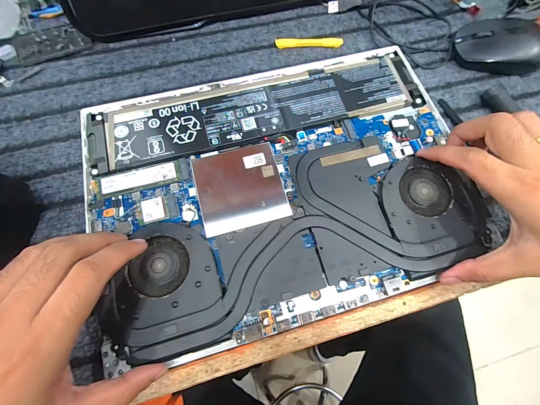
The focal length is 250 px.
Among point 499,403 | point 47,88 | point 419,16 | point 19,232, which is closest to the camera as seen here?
point 19,232

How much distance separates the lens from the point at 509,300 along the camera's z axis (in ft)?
3.072

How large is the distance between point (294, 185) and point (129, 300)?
6.65 inches

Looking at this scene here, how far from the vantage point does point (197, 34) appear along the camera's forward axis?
0.309m

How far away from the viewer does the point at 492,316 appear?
36.78 inches

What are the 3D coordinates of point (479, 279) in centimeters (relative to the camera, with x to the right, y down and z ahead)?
(16.7, 6.1, 20.3)

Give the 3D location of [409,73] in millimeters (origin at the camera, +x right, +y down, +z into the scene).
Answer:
(156, -144, 284)

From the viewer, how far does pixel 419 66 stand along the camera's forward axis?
1.009 feet

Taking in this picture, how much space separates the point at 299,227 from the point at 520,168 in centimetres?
16.8

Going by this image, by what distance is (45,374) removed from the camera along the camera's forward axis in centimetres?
13.0

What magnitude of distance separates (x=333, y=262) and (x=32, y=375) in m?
0.198

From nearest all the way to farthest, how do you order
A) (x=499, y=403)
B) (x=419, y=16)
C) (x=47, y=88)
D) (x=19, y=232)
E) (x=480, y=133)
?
(x=480, y=133)
(x=19, y=232)
(x=47, y=88)
(x=419, y=16)
(x=499, y=403)

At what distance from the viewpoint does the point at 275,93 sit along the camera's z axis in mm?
265

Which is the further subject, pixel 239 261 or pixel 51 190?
pixel 51 190

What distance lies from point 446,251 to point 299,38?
28.7cm

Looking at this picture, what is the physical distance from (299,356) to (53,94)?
3.226ft

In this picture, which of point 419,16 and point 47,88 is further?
point 419,16

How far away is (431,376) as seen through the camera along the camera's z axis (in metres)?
0.399

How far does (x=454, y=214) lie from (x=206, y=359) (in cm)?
25.6

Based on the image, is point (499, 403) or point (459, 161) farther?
point (499, 403)

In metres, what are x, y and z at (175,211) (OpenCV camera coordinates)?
(-0.085, 0.009, 0.229)

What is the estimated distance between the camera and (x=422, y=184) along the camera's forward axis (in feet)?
0.792

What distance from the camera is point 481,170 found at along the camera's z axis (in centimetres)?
20.0
